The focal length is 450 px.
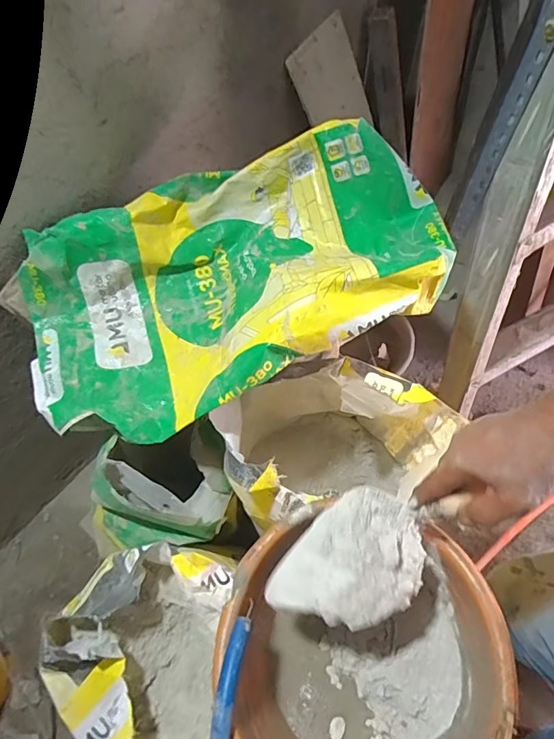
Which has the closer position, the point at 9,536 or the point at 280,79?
the point at 280,79

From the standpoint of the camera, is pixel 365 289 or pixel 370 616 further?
pixel 365 289

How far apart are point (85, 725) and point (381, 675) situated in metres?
0.403

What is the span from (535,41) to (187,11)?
0.463 m

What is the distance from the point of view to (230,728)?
1.289 ft

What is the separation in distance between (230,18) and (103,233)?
1.292 feet

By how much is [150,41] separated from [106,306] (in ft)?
1.234

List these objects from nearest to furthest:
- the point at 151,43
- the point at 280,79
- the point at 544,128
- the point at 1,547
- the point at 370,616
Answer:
the point at 370,616
the point at 544,128
the point at 151,43
the point at 280,79
the point at 1,547

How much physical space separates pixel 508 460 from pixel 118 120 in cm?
67.5

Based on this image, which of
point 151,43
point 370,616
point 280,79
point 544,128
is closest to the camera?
point 370,616

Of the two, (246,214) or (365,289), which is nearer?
(365,289)

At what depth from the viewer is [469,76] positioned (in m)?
1.267

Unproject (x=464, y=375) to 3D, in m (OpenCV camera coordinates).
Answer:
(0.383, 0.012, 0.925)

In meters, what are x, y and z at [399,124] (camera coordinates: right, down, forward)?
(0.303, -0.604, 1.117)

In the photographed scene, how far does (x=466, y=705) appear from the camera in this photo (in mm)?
455

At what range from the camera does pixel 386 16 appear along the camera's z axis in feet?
3.038

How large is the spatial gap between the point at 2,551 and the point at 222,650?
3.120 feet

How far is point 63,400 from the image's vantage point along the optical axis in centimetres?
61.6

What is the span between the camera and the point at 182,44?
66.6 centimetres

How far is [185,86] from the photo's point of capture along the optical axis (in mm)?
724

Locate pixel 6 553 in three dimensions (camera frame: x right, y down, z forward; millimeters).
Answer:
(-671, 455, 1125)

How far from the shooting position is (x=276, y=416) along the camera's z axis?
0.841 meters

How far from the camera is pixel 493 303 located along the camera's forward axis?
76.9 centimetres
